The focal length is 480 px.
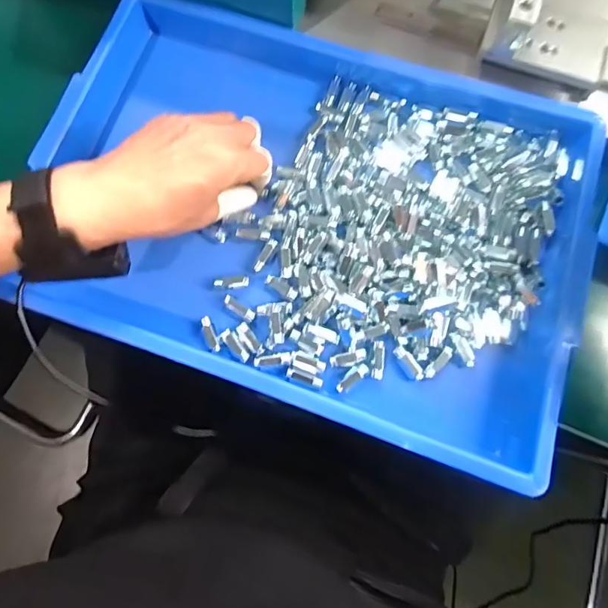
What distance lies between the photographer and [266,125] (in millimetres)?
413

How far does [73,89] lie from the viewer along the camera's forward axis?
1.194ft

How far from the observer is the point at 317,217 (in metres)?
0.39

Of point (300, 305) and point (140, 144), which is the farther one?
point (300, 305)

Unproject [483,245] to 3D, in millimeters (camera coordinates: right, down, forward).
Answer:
(141, -52, 386)

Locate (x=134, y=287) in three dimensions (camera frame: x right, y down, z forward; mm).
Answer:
(-137, -18, 385)

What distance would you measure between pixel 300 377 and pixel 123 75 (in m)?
0.31

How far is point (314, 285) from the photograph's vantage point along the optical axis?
387mm

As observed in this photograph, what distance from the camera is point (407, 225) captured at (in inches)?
14.94

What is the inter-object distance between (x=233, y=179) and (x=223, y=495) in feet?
0.98

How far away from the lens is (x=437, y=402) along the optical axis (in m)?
0.39

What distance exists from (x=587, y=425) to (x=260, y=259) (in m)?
0.31

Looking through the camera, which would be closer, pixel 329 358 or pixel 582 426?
pixel 329 358

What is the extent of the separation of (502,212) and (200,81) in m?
0.29

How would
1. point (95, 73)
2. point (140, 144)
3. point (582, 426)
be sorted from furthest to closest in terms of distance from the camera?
point (582, 426), point (95, 73), point (140, 144)

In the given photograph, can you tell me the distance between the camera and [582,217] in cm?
36.9

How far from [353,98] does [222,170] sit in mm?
170

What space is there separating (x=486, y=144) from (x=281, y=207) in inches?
7.26

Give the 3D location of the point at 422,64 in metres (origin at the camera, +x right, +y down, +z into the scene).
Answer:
(0.106, -0.215, 0.400)

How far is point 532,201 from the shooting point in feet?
1.28

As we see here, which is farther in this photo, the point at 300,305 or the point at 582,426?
the point at 582,426

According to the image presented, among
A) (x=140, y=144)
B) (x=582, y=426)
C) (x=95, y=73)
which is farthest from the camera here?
(x=582, y=426)

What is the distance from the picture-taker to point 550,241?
39.2cm
